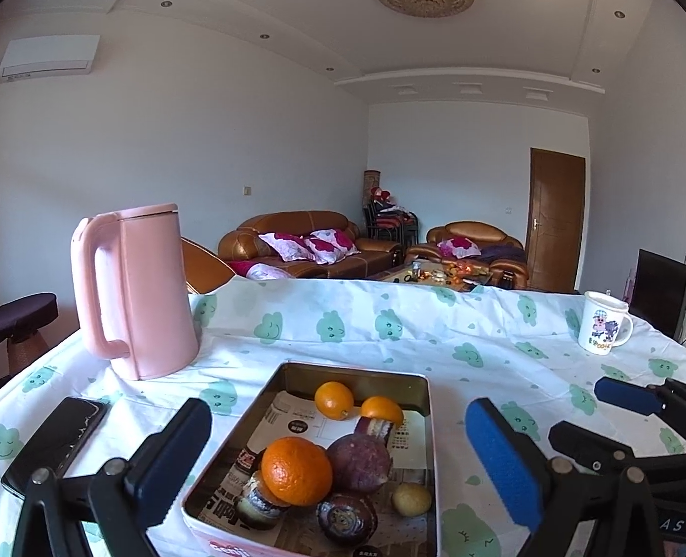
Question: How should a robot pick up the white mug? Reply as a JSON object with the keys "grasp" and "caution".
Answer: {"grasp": "hold it by the handle or around the sides", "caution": "keep it upright in case there is liquid inside"}

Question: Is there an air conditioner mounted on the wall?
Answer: Yes, there is.

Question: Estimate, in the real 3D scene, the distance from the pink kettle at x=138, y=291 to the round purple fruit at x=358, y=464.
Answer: Around 31cm.

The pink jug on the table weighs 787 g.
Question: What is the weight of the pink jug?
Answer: 787 g

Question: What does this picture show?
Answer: Black gripper fingers are around a cloth-covered table holding a tray of fruit, a pink jug, a phone and a mug, with brown sofas and a door in the room behind.

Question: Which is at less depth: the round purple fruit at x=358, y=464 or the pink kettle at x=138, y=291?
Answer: Pretty sure it's the round purple fruit.

